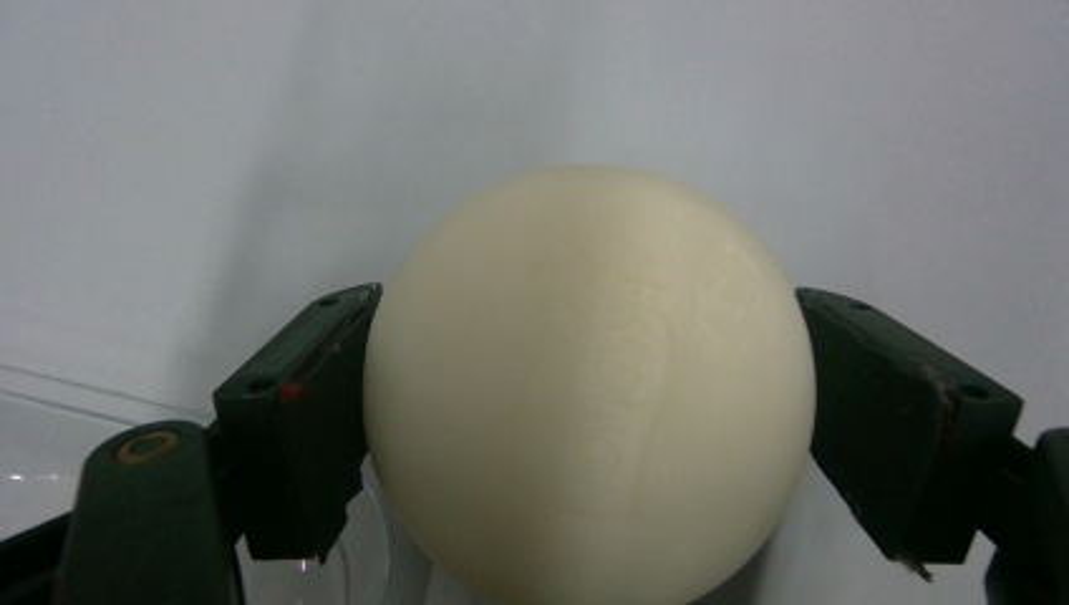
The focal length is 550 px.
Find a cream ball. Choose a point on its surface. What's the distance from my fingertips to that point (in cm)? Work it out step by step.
Where the fingertips would meet: pixel (581, 339), depth ≈ 11.4 cm
Cream ball: pixel (588, 369), depth ≈ 6.5 cm
Ahead = object depth - fingertip depth = 6.5 - 11.4 = -4.9 cm
Right of the fingertips ≈ -0.3 cm
Down from the fingertips ≈ 0.0 cm
Distance = sqrt(ahead^2 + right^2 + down^2) = sqrt((-4.9)^2 + (-0.3)^2 + 0.0^2) = 4.9 cm
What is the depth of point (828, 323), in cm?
8.2
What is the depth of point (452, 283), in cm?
7.1
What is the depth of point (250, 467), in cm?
6.6
